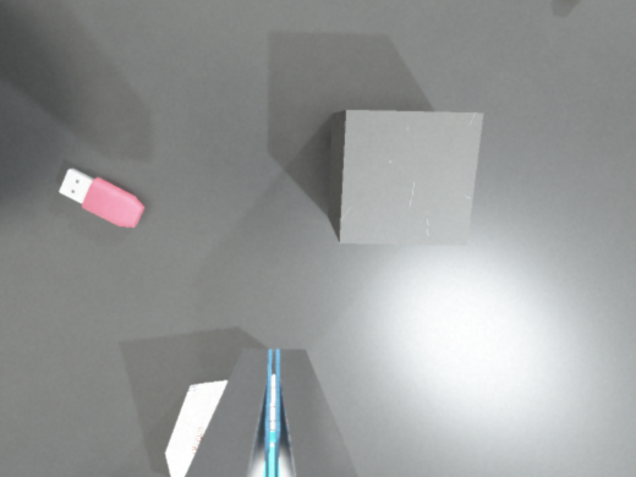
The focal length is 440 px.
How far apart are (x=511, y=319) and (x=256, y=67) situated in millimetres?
180

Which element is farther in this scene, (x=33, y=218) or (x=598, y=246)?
(x=598, y=246)

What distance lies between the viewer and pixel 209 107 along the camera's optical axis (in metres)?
0.20

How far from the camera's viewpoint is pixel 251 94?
7.90 inches

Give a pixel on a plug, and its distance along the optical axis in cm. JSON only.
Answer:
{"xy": [103, 198], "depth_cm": 19.8}

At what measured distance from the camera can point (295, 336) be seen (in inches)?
9.14

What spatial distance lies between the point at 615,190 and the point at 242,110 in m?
0.18

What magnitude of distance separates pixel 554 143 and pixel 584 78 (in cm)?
3.0

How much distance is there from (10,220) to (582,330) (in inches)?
11.70

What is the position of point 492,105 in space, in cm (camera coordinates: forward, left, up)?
(21.0, -8.0, 6.1)

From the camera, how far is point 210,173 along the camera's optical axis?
0.21 metres

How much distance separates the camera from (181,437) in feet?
0.64

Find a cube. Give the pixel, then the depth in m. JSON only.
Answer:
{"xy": [403, 176], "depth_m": 0.165}

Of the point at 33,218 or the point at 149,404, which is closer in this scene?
the point at 33,218

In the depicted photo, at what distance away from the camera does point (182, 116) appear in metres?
0.20

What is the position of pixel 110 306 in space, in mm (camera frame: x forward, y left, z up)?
(221, 107, -35)

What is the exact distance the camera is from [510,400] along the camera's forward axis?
9.87 inches

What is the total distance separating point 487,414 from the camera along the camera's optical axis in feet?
0.83
